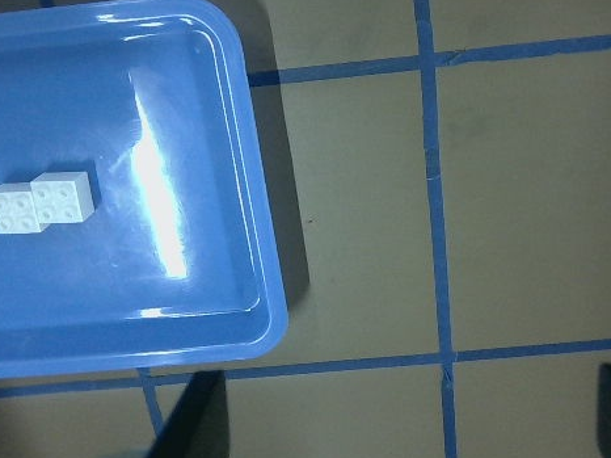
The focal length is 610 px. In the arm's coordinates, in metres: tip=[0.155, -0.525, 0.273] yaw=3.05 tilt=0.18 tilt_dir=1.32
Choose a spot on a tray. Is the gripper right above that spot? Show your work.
Tray: pixel (113, 298)
Where the gripper would land: (392, 136)
Offset right in the image ≈ -0.217 m
Offset up in the image ≈ -0.129 m
Image right, in the arm's axes = (cos(yaw), sin(yaw)) = (cos(3.05), sin(3.05)) = (-0.996, 0.091)
Image up, in the arm's axes = (-sin(yaw), cos(yaw)) = (-0.091, -0.996)
Move = offset right × image right + offset up × image up = -0.217 × (-0.996, 0.091) + (-0.129) × (-0.091, -0.996) = (0.228, 0.109) m
New position = tip + move = (0.155, -0.525) + (0.228, 0.109) = (0.383, -0.416) m
Length of the move = √(0.228² + 0.109²) = 0.253 m
Lined up (within 0.02 m)? 0.253 ≥ 0.02, so no
